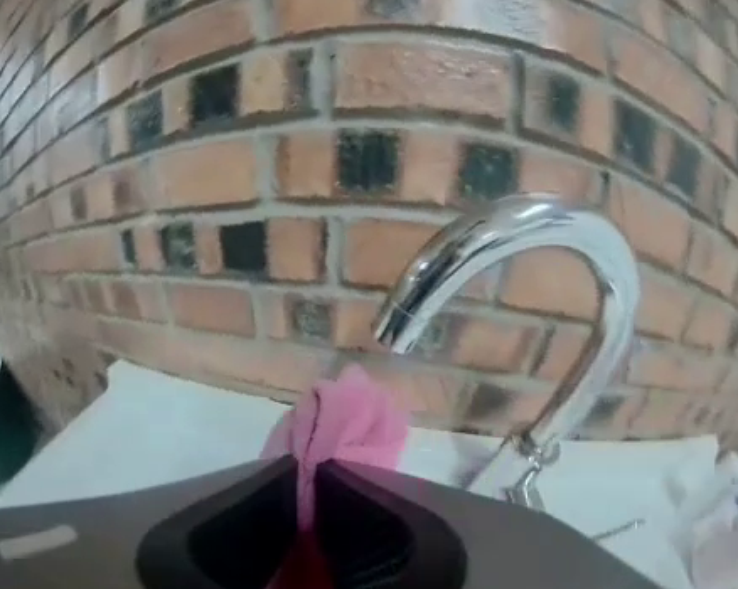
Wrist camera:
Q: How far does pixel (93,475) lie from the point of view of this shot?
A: 13.3 centimeters.
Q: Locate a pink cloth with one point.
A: (336,418)
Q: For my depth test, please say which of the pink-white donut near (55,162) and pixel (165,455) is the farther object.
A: Not visible.
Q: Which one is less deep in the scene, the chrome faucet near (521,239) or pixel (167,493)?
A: Pixel (167,493).
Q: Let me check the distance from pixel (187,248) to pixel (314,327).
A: 13.8 centimeters.
